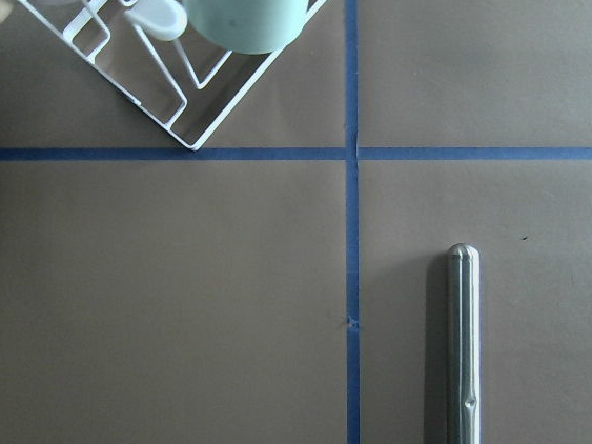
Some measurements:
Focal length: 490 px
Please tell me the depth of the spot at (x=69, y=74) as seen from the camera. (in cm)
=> 38.1
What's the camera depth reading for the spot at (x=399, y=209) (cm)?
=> 38.6
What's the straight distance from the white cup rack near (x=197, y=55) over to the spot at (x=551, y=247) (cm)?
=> 31.6
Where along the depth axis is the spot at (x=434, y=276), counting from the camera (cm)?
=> 38.5
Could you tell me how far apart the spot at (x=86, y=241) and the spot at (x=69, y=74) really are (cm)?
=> 13.0
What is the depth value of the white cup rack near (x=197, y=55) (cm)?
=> 38.1
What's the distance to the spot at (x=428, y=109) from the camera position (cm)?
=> 38.9
